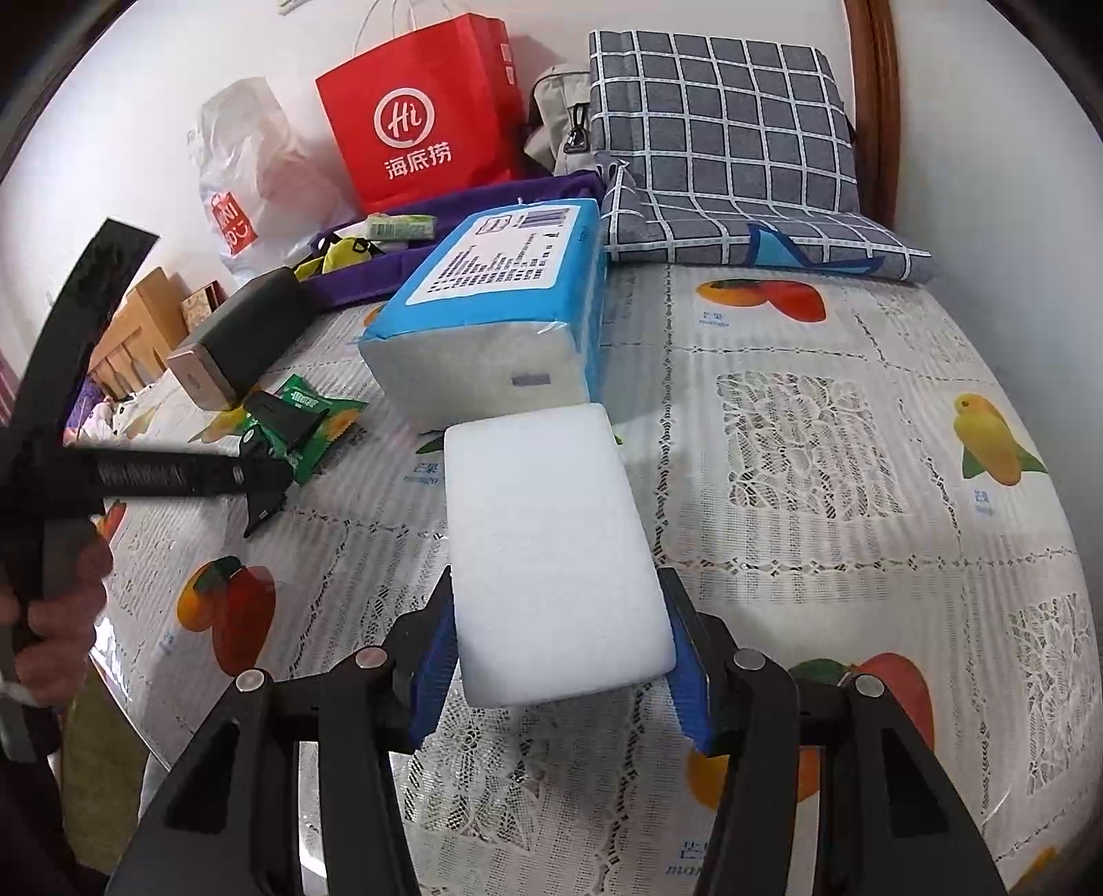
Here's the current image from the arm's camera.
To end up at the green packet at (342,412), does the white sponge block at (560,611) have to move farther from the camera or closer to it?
Farther.
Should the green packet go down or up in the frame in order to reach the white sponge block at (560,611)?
Down.
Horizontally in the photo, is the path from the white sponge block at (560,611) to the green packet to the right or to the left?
Left.
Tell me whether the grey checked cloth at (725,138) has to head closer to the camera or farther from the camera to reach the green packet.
Closer.
